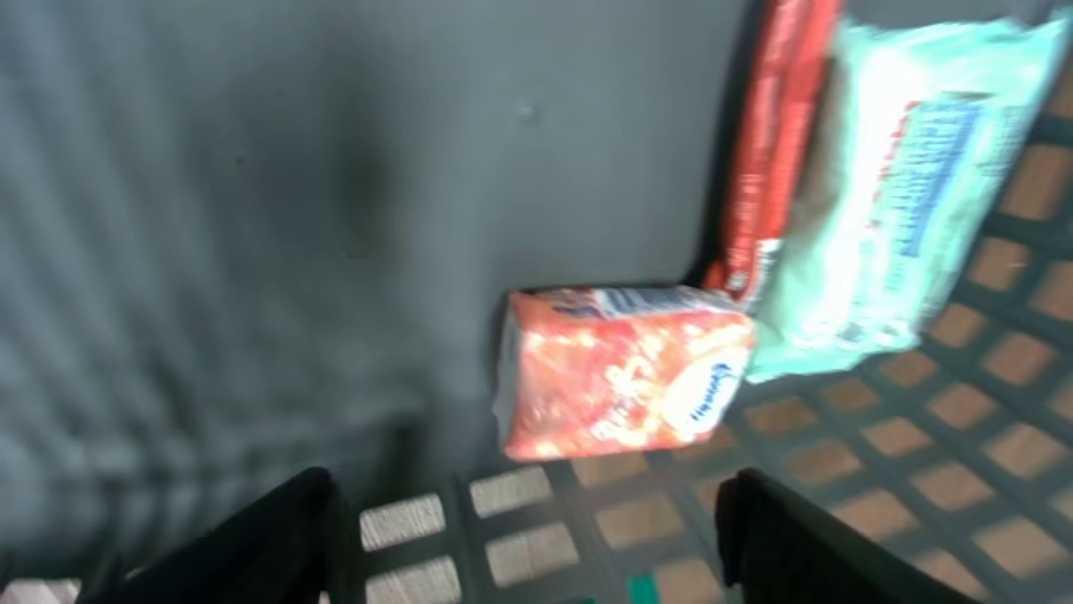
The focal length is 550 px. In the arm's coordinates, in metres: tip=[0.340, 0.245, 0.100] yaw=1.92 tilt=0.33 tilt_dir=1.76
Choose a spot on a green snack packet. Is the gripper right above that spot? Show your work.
Green snack packet: pixel (936, 86)
Where the gripper would land: (447, 287)
Gap right in the image ≈ 0.137 m
Gap up in the image ≈ 0.055 m
Image right, in the arm's axes = (cos(yaw), sin(yaw)) = (cos(1.92), sin(1.92)) = (-0.342, 0.940)
Image up, in the arm's axes = (-sin(yaw), cos(yaw)) = (-0.940, -0.342)
Move = gap right * image right + gap up * image up = 0.137 * (-0.342, 0.940) + 0.055 * (-0.940, -0.342) = (-0.099, 0.110) m
Target = tip + move = (0.340, 0.245) + (-0.099, 0.110) = (0.241, 0.355) m
Distance to move = sqrt((-0.099)^2 + 0.110^2) = 0.148 m
Lined up (within 0.02 m)? 0.148 >= 0.02, so no
